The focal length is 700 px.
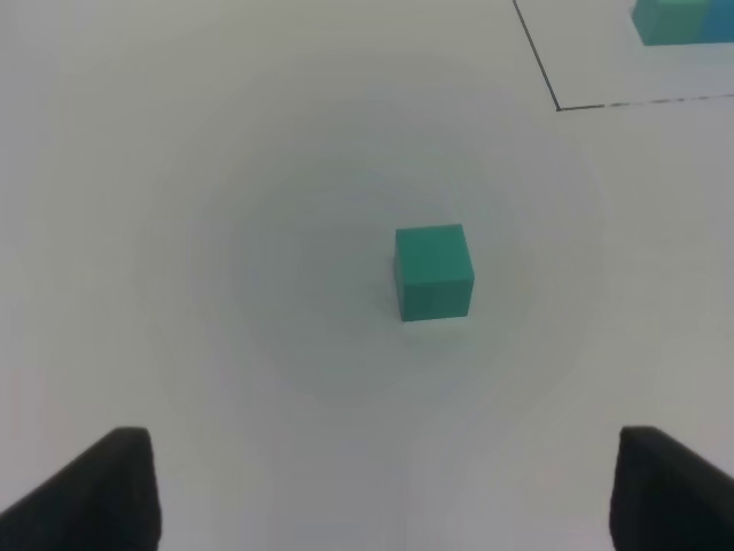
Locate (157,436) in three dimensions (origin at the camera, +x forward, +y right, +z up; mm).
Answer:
(382, -113, -90)

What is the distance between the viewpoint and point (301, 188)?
48.7 centimetres

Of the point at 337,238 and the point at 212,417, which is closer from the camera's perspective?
the point at 212,417

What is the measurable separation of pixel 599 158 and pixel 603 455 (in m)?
0.223

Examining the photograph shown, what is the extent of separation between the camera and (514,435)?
0.382 meters

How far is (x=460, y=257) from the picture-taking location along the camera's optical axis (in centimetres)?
40.0

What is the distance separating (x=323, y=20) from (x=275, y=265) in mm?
260

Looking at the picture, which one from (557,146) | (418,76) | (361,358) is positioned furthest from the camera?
(418,76)

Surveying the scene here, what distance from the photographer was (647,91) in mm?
544

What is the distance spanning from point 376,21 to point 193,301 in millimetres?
307

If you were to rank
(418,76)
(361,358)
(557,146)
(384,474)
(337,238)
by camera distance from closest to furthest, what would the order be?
(384,474), (361,358), (337,238), (557,146), (418,76)

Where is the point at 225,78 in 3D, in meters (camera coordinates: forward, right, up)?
(0.555, -0.111, 0.153)

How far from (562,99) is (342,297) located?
0.807ft

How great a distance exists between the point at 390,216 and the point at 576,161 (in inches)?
5.63

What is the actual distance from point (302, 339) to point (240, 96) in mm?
223

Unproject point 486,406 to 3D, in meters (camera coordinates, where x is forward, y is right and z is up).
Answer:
(0.392, 0.068, -0.076)

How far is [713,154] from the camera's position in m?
0.505

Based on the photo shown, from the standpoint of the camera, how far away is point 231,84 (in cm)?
55.1

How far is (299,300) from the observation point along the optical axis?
0.434 m

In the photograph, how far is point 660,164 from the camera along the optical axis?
0.499 meters

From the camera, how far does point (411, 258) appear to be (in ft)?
1.313

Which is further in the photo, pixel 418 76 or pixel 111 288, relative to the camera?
pixel 418 76

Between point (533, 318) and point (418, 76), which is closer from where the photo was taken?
point (533, 318)
